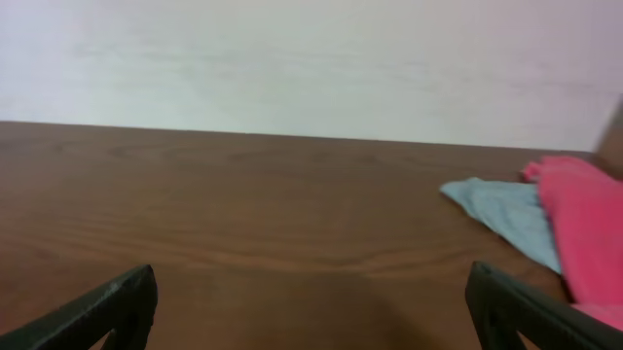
remaining stroke from the jaw tips to the blue fabric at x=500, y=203 (mm) = 309
